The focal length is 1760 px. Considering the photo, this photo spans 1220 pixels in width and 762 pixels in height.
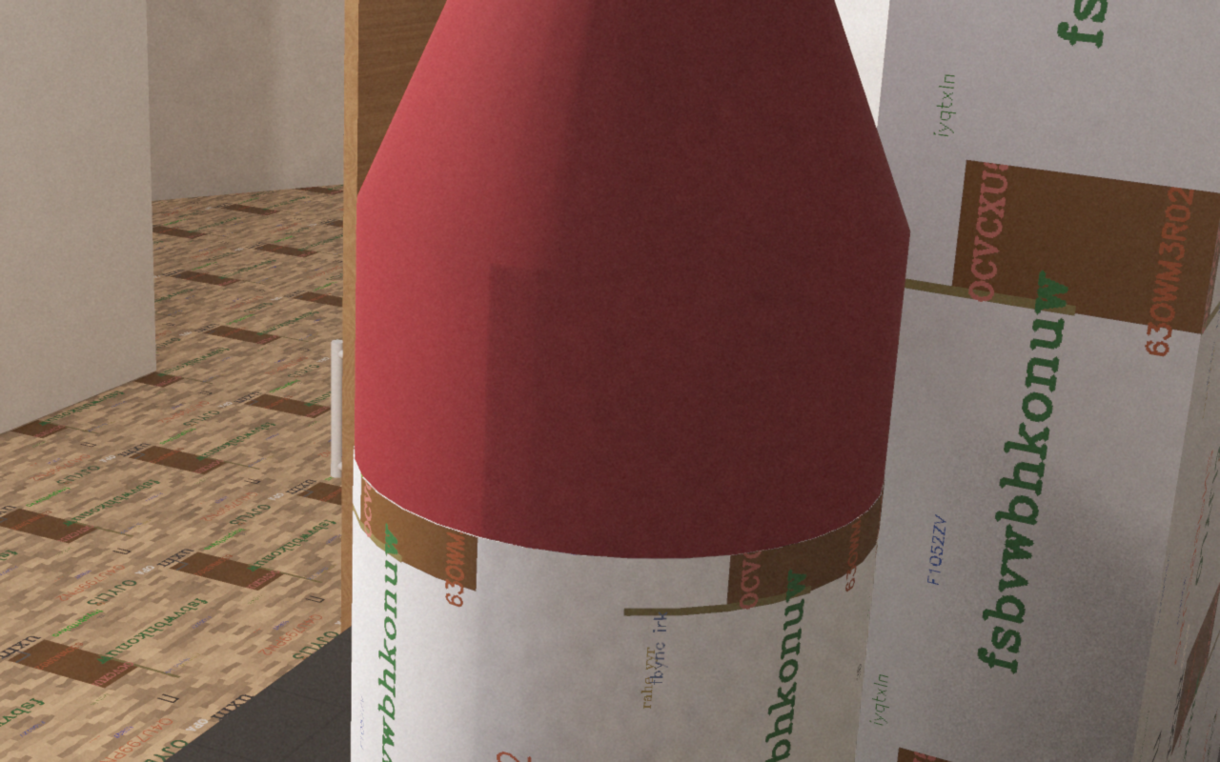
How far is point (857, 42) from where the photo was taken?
620 millimetres

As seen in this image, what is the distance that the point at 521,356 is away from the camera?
0.697ft

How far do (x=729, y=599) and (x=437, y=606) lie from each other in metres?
0.038

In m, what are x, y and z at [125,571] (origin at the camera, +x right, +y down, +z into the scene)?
(-0.554, 0.217, 2.010)

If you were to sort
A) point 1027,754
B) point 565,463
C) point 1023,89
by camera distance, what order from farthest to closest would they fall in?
point 1027,754
point 1023,89
point 565,463

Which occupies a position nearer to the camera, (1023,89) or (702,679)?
(702,679)

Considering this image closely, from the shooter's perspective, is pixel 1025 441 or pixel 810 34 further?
pixel 1025 441

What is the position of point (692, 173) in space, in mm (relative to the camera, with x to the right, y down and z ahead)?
(10, -25, 209)

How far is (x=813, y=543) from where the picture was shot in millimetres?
227

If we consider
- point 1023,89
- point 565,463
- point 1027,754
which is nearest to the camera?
point 565,463

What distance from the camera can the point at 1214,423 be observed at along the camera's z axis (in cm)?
30.1

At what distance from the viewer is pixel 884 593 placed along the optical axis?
11.51 inches

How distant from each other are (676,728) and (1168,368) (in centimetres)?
9.5

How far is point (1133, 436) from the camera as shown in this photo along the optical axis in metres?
0.267

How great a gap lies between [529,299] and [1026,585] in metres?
0.112

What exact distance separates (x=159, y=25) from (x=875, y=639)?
3682mm

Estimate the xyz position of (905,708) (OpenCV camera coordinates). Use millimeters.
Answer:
(50, 55, 296)

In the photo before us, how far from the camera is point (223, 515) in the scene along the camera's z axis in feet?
7.152

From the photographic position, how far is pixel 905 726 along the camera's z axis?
0.974ft

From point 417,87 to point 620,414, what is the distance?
0.171 ft

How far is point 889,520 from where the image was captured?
289mm

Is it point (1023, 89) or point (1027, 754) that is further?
point (1027, 754)

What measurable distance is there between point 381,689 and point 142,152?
2461 millimetres
